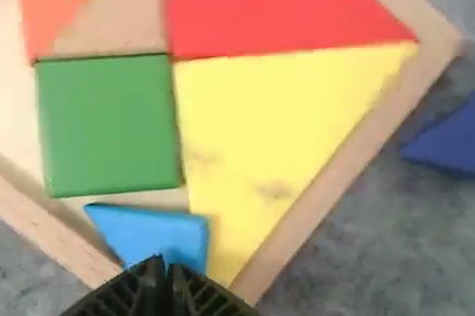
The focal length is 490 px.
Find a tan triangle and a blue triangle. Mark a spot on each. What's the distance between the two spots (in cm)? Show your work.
Tan triangle: at (121, 21), depth ≈ 12.9 cm
Blue triangle: at (139, 235), depth ≈ 13.1 cm
Offset in the image plane ≈ 5.7 cm
Depth offset = 13.1 - 12.9 = 0.2 cm
Distance = √(offset in the image plane² + depth offset²) = √(5.7² + 0.2²) = 5.7 cm
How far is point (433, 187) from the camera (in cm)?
14.9
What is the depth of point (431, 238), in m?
0.150
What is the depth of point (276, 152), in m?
0.135
